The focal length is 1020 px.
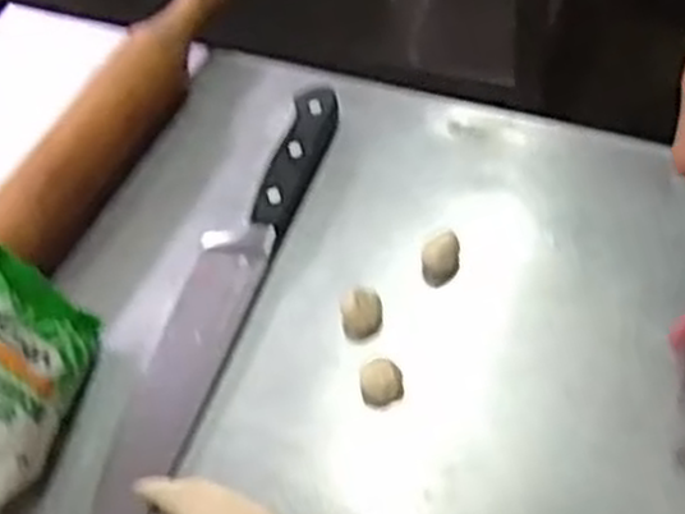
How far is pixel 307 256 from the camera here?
0.65 m

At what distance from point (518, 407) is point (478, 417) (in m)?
0.02

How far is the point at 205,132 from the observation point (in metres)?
0.73

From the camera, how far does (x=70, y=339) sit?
600mm

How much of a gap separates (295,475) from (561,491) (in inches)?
5.68

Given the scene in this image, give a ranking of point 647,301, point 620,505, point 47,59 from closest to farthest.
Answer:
point 620,505 → point 647,301 → point 47,59

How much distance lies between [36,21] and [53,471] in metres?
0.39

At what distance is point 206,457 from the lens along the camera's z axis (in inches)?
22.68

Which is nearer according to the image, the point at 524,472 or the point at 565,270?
the point at 524,472

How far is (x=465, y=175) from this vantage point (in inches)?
26.60

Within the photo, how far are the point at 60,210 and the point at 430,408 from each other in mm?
260

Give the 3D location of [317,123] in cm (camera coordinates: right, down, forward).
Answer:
(-1.7, -9.0, 69.0)

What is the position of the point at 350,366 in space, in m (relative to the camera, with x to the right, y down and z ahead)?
(0.005, 0.064, 0.604)

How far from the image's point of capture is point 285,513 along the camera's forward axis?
1.811 feet

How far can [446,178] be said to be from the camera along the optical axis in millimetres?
677

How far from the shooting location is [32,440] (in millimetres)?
561

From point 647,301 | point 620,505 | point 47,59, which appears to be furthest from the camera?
point 47,59

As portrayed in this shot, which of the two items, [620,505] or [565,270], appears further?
[565,270]

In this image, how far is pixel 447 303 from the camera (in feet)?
2.05

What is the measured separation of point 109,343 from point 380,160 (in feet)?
0.69

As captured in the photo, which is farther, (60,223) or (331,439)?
(60,223)

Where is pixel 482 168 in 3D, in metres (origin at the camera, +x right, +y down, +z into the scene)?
(0.094, -0.060, 0.678)

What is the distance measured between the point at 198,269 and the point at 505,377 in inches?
8.07
